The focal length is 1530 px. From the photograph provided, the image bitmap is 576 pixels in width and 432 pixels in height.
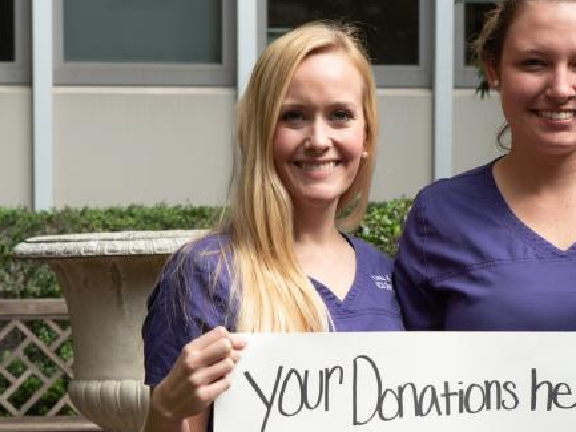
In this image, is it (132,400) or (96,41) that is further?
(96,41)

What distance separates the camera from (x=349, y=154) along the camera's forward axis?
251cm

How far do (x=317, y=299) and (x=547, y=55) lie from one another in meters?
0.54

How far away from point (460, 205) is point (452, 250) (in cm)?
9

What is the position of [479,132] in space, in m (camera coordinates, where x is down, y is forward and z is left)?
(-0.66, 12.08, -1.51)

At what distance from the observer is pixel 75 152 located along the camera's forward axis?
37.2ft

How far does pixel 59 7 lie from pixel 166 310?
9.41 m

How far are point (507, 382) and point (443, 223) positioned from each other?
12.4 inches

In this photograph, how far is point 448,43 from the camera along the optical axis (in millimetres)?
11972

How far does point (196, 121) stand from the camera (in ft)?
38.0

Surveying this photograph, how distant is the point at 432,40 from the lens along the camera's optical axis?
475 inches

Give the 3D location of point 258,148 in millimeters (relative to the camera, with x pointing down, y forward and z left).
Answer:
(-109, 2483, 47)

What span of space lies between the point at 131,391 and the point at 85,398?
18 centimetres

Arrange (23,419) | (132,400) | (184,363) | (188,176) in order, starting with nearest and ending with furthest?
(184,363)
(132,400)
(23,419)
(188,176)

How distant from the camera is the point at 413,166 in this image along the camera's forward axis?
11.9m

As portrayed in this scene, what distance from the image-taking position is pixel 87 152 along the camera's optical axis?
37.3 ft

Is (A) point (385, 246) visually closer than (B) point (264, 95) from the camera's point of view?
No

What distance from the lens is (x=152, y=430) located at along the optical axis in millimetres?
2357

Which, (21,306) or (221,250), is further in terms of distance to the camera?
(21,306)

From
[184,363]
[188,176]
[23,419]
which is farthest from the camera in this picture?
[188,176]

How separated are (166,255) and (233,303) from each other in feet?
8.06

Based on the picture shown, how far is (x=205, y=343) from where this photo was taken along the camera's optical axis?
2.28 meters

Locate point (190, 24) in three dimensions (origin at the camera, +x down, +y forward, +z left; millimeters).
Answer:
(-1460, 11837, 740)
